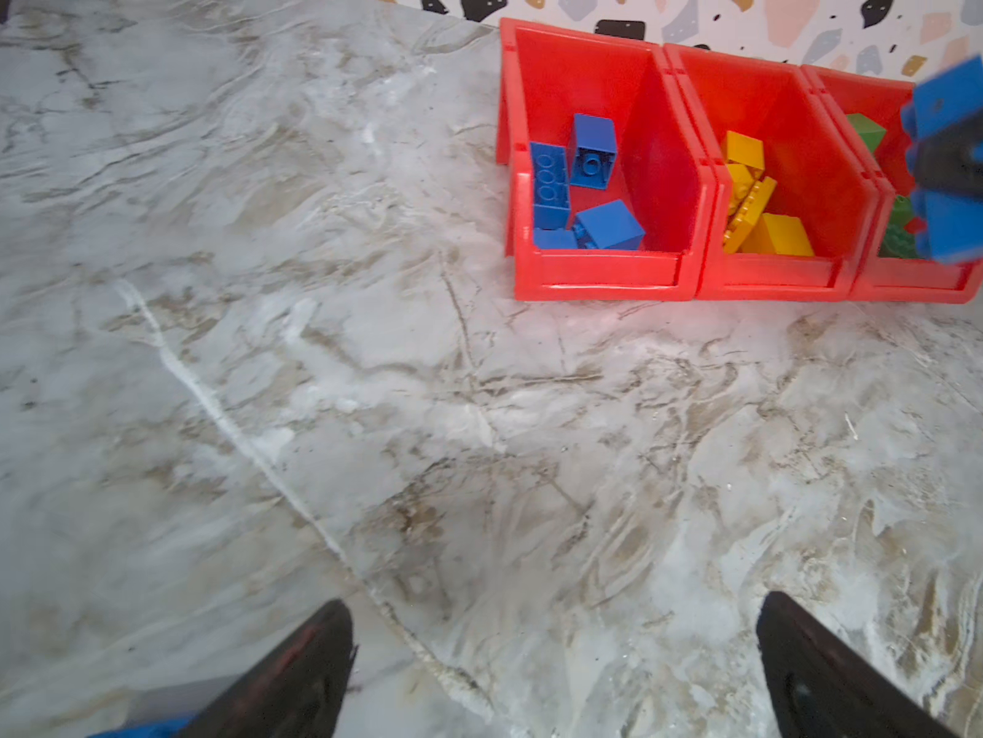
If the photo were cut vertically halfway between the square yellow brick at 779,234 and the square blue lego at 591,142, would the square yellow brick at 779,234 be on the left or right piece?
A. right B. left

A

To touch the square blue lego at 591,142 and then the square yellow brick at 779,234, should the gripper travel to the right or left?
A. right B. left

A

